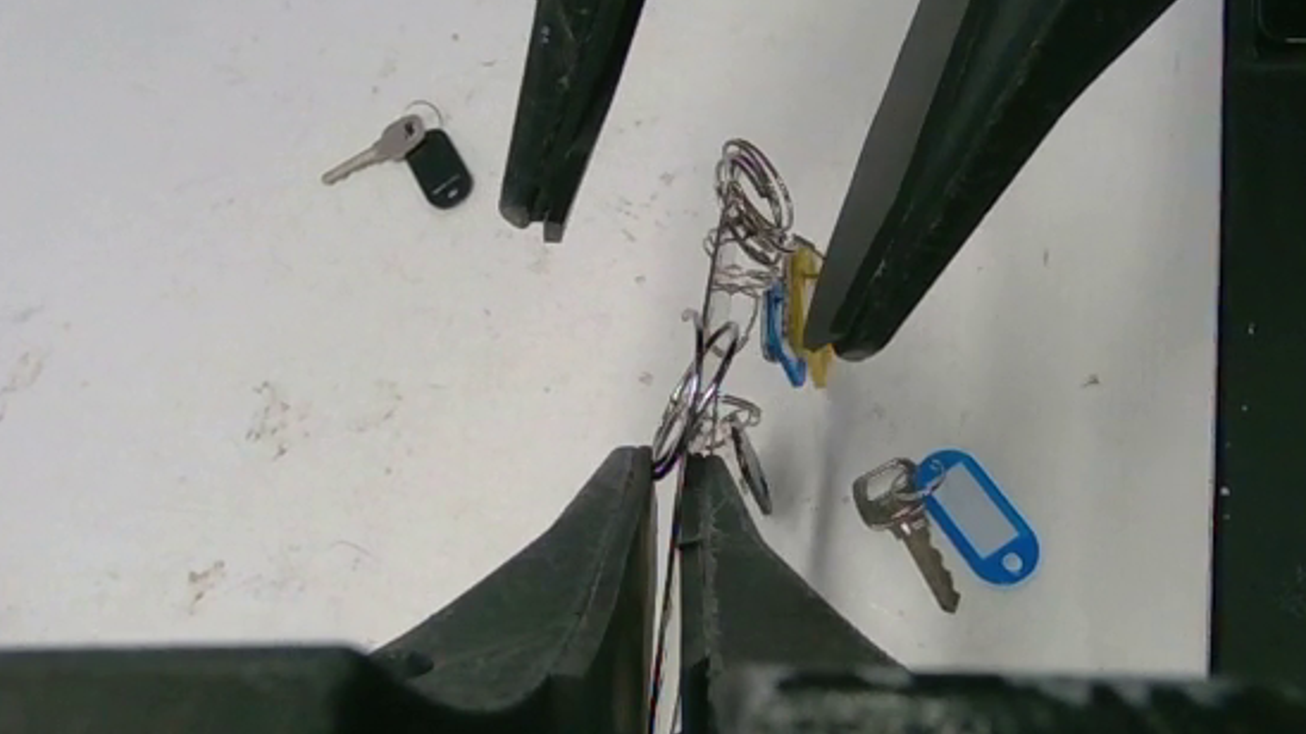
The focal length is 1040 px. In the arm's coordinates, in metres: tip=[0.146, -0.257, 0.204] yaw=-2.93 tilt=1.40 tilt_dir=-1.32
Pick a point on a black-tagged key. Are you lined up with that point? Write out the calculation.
Black-tagged key: at (434, 163)
Going straight down, the gripper lands at: (841, 711)
Offset right in the picture ≈ -0.166 m
Offset up in the picture ≈ 0.237 m
Picture right, in the arm's axes = (cos(yaw), sin(yaw)) = (cos(-2.93), sin(-2.93)) = (-0.978, -0.210)
Picture up, in the arm's axes = (-sin(yaw), cos(yaw)) = (0.210, -0.978)
Move = offset right · picture right + offset up · picture up = -0.166 · (-0.978, -0.210) + 0.237 · (0.210, -0.978) = (0.212, -0.197) m
Goal = tip + move = (0.146, -0.257) + (0.212, -0.197) = (0.358, -0.454) m
Distance to move = √(0.212² + (-0.197)²) = 0.289 m
Lined up (within 0.02 m)? 0.289 ≥ 0.02, so no
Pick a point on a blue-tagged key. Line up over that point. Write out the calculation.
Blue-tagged key: at (975, 515)
Going straight down, the gripper lands at: (841, 711)
Offset right in the picture ≈ 0.046 m
Offset up in the picture ≈ 0.059 m
Picture right, in the arm's axes = (cos(yaw), sin(yaw)) = (cos(-2.93), sin(-2.93)) = (-0.978, -0.210)
Picture up, in the arm's axes = (-sin(yaw), cos(yaw)) = (0.210, -0.978)
Move = offset right · picture right + offset up · picture up = 0.046 · (-0.978, -0.210) + 0.059 · (0.210, -0.978) = (-0.033, -0.067) m
Goal = tip + move = (0.146, -0.257) + (-0.033, -0.067) = (0.113, -0.324) m
Distance to move = √((-0.033)² + (-0.067)²) = 0.075 m
Lined up before the move (within 0.02 m)? 0.075 ≥ 0.02, so no
